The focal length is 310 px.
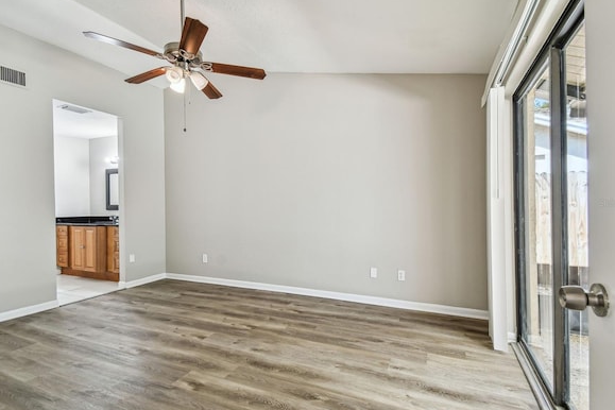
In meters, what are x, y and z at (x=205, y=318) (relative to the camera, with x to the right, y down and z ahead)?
(-1.08, 1.19, 3.28)

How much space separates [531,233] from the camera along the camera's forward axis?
7.85ft

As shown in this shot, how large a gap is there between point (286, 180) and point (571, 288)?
3547 millimetres

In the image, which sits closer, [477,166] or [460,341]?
[460,341]

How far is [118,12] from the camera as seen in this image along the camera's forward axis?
2696 mm

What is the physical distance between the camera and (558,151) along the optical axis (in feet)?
5.79

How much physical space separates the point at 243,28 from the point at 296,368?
297cm

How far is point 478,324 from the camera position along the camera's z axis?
3245mm

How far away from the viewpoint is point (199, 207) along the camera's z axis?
471 cm

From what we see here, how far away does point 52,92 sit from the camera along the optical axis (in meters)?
3.49

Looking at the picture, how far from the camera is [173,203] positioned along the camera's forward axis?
16.0 ft

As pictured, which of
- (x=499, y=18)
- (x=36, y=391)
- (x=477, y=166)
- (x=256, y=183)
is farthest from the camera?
(x=256, y=183)

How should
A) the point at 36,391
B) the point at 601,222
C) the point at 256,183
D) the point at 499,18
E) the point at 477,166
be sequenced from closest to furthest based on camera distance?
the point at 601,222 < the point at 36,391 < the point at 499,18 < the point at 477,166 < the point at 256,183

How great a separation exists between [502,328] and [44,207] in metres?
4.79

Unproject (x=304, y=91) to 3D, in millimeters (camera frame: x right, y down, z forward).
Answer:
(-48, -1461, 4033)

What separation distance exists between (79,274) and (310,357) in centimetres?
455

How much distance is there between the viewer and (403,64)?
11.0 feet

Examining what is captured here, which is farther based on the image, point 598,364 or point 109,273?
point 109,273

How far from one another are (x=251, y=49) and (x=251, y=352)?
3.02 m

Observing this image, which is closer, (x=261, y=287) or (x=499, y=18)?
(x=499, y=18)

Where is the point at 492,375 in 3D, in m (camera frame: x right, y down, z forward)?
(1.32, 1.22, 2.30)

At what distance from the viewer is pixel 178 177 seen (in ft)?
15.8

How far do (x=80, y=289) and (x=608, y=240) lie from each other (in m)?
5.44
